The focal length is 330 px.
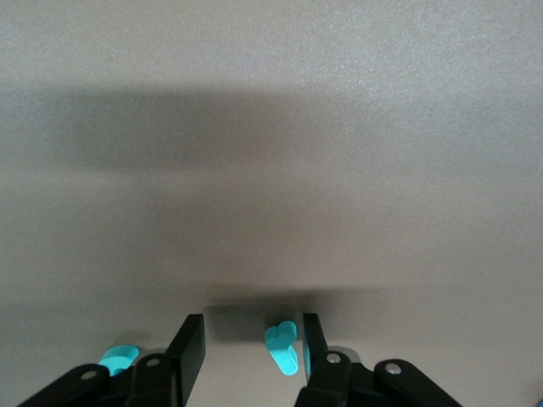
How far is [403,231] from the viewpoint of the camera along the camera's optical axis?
15.0 cm

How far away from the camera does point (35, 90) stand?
0.426 ft

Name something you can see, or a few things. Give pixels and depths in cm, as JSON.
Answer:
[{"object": "teal letter", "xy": [282, 347], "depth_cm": 15.6}]

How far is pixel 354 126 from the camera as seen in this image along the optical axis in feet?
0.443

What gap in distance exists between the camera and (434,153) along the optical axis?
0.139 metres

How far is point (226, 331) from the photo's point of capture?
167 millimetres

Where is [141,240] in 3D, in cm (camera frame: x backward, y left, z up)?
(-15.1, 6.1, -1.5)

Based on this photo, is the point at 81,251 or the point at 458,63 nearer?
the point at 458,63

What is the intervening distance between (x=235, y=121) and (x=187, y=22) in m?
0.040

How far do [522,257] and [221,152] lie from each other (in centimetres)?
14.9

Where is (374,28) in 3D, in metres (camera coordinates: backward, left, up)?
(-0.123, -0.038, 0.068)

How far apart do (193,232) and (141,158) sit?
39 millimetres

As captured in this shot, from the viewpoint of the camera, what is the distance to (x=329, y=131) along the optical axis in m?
0.136

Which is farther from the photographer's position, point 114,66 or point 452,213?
point 452,213

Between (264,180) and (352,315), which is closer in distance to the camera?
(264,180)

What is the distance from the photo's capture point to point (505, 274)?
0.517 ft

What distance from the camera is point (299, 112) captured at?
0.133m

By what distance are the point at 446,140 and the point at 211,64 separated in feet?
0.331
